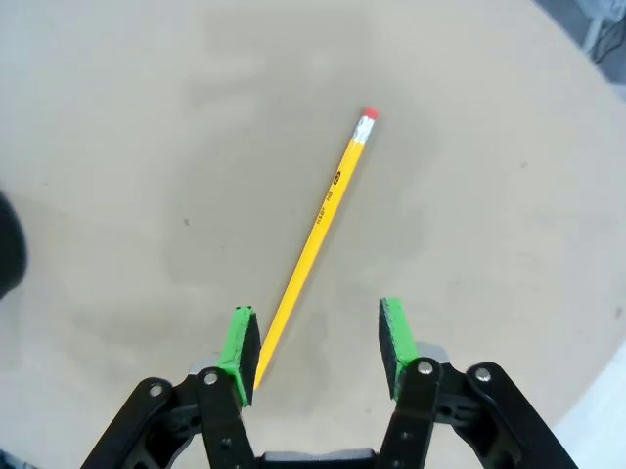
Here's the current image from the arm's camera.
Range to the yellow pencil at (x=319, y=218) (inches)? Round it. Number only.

7

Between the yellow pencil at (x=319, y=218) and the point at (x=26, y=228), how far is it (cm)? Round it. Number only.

18

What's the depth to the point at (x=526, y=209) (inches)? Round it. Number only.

8

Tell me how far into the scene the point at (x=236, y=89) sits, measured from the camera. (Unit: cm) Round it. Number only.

15

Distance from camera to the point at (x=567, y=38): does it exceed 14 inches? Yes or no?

No

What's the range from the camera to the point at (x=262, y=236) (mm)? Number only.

185

